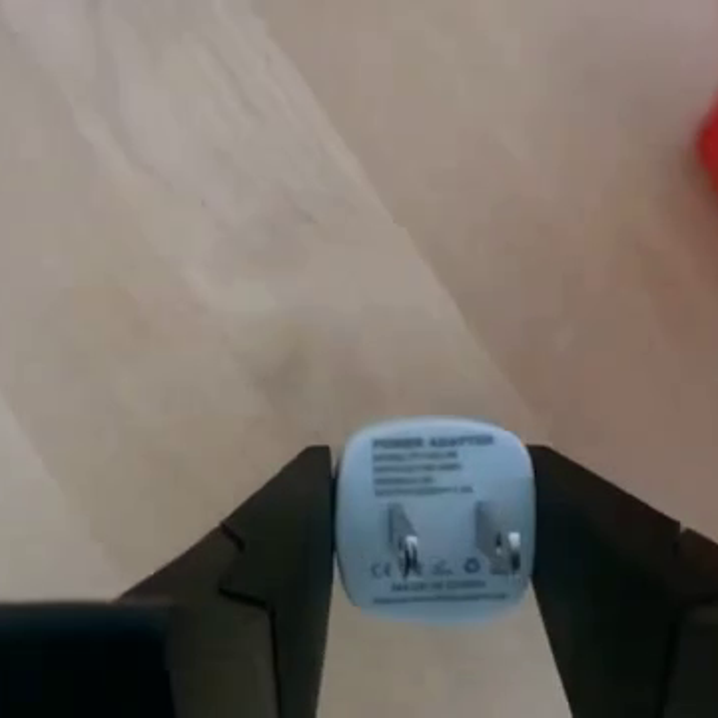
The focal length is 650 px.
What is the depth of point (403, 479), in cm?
8.8
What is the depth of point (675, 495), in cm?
14.5
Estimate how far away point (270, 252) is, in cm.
14.3
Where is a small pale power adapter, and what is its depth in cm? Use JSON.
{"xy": [433, 507], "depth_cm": 8.7}
